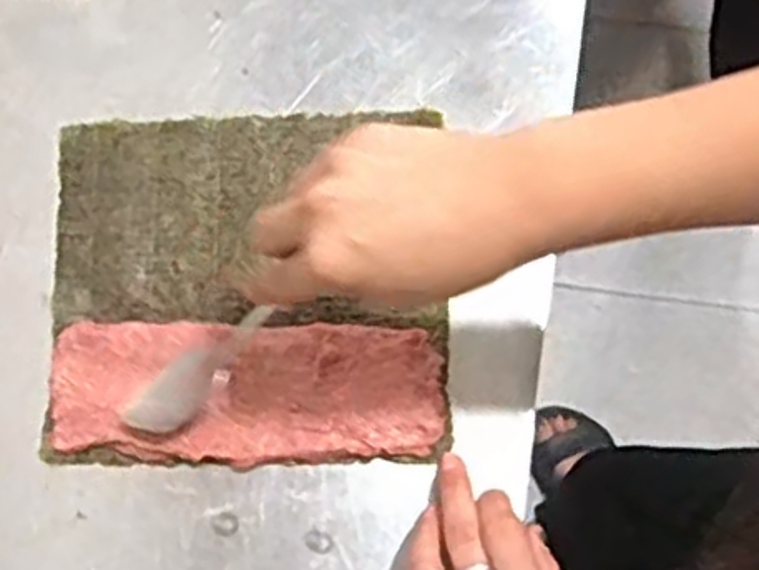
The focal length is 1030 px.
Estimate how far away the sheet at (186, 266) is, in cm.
51.6
